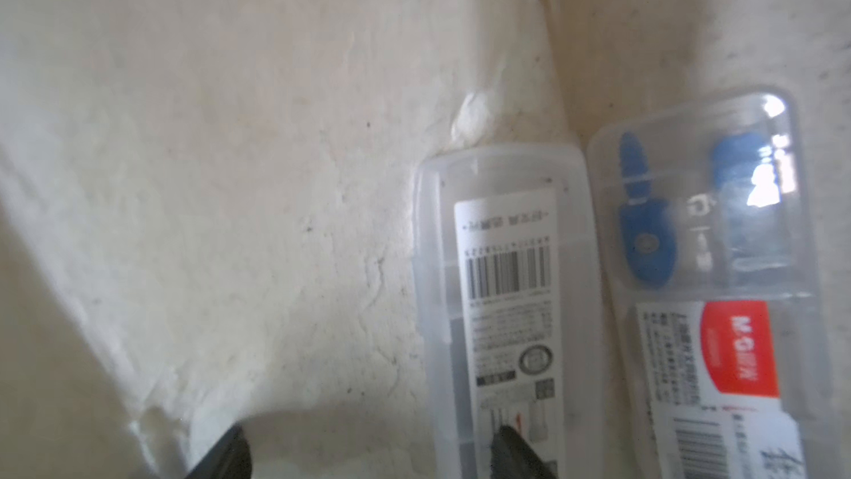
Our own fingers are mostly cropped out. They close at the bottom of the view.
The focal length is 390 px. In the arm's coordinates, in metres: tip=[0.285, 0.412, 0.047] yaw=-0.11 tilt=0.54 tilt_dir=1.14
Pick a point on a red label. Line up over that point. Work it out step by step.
Red label: at (736, 338)
Spot straight below the gripper: (371, 448)
Offset right in the image ≈ 0.079 m
Offset up in the image ≈ 0.030 m
Image right, in the arm's axes = (cos(yaw), sin(yaw)) = (cos(-0.11), sin(-0.11)) = (0.994, -0.110)
Image up, in the arm's axes = (-sin(yaw), cos(yaw)) = (0.110, 0.994)
Move = offset right × image right + offset up × image up = 0.079 × (0.994, -0.110) + 0.030 × (0.110, 0.994) = (0.082, 0.021) m
New position = tip + move = (0.285, 0.412) + (0.082, 0.021) = (0.367, 0.433) m
Length of the move = √(0.082² + 0.021²) = 0.085 m
Lined up to begin with (within 0.02 m)? 0.085 ≥ 0.02, so no
